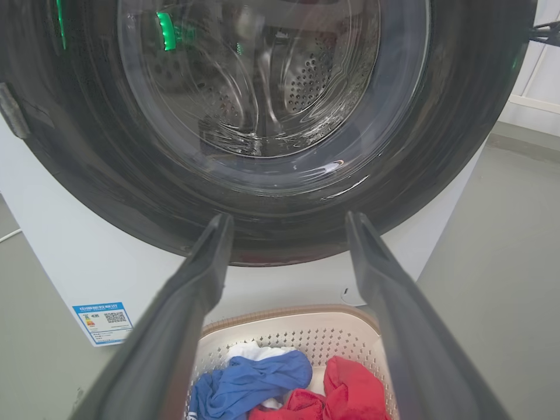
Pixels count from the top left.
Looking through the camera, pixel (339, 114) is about 37.9 centimetres away.
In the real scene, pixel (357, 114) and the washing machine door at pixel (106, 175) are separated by 30.2 centimetres, point to point.
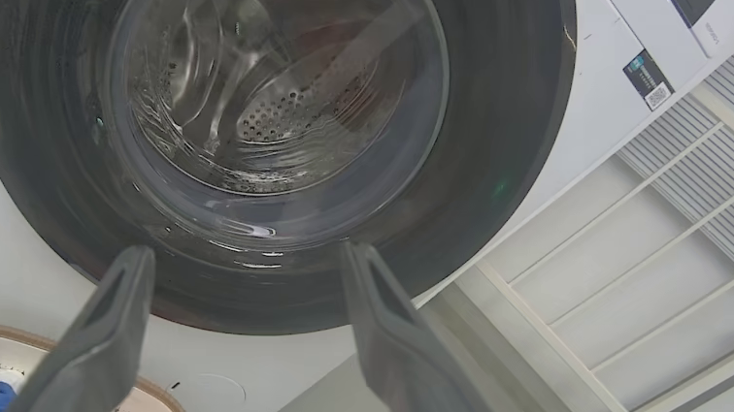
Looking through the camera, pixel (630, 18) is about 47.7 centimetres away.
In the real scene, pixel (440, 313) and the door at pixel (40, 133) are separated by 165.5 centimetres, point to point.
